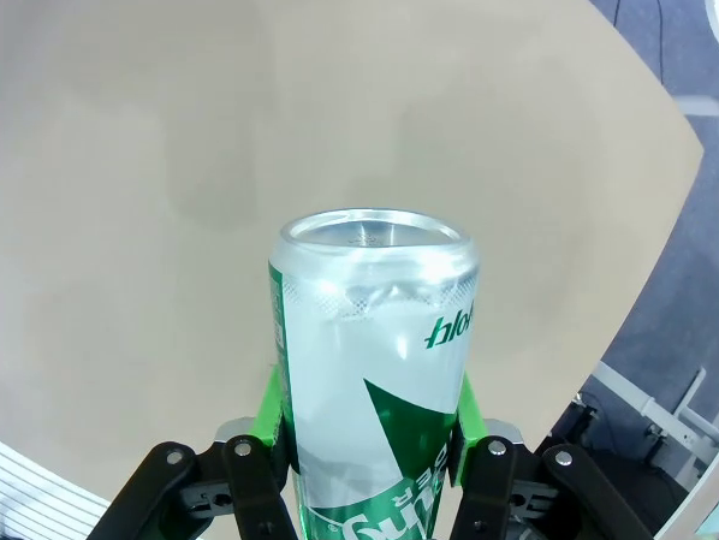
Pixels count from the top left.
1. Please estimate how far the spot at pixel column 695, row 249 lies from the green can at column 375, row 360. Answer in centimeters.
197.9 centimeters
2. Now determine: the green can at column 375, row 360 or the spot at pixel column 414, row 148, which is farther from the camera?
the spot at pixel column 414, row 148
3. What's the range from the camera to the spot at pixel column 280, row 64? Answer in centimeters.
25.8 centimeters
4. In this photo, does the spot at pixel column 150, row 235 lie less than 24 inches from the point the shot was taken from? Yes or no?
yes
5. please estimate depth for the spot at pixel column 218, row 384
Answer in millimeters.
305 millimeters
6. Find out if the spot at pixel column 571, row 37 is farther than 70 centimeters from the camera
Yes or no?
no
